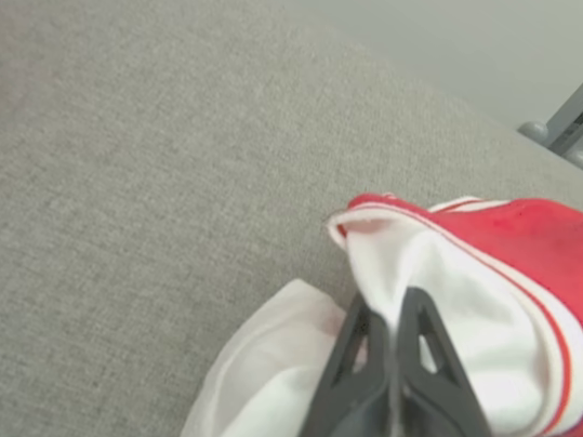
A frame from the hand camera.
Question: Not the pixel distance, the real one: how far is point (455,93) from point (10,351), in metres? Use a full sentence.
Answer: A straight line from point (455,93) to point (10,351) would be 0.646 m long.

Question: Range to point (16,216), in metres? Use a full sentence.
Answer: The depth of point (16,216) is 0.188 m.

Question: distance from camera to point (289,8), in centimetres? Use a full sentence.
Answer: Relative to the camera, point (289,8) sits at a depth of 35.4 cm.

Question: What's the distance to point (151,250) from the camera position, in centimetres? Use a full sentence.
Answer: The camera sees point (151,250) at a depth of 19.4 cm.

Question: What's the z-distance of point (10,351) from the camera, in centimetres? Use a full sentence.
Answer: Looking through the camera, point (10,351) is about 16.1 cm away.

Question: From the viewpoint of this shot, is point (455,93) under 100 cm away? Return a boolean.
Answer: True

